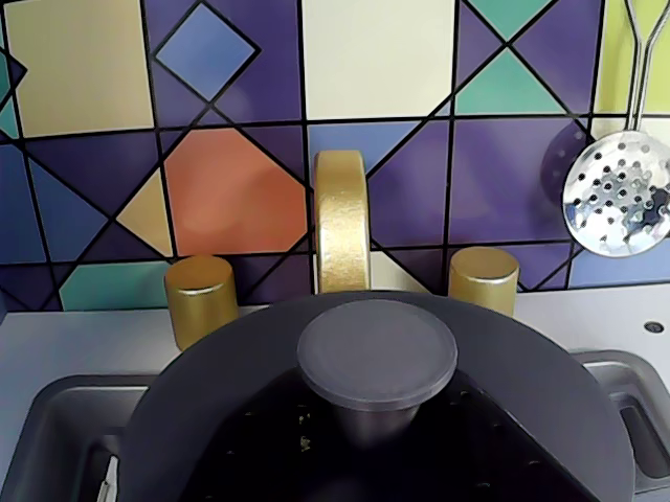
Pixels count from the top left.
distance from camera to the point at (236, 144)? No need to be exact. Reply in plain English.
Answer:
Its depth is about 27 cm.
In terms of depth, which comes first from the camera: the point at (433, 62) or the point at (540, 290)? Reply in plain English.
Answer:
Going with the point at (433, 62).
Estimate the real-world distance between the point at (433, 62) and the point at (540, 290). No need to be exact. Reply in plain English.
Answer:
About 12 cm.
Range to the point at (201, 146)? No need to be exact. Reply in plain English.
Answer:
It's roughly 27 cm from the lens.
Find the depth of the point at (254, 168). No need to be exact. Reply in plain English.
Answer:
Somewhere near 27 cm.
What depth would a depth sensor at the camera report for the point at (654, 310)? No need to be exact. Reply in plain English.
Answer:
I'd estimate 30 cm.
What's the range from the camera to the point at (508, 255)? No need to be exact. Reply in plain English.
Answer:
It's 27 cm away.
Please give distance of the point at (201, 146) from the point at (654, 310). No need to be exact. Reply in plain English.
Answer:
Roughly 21 cm in a straight line.
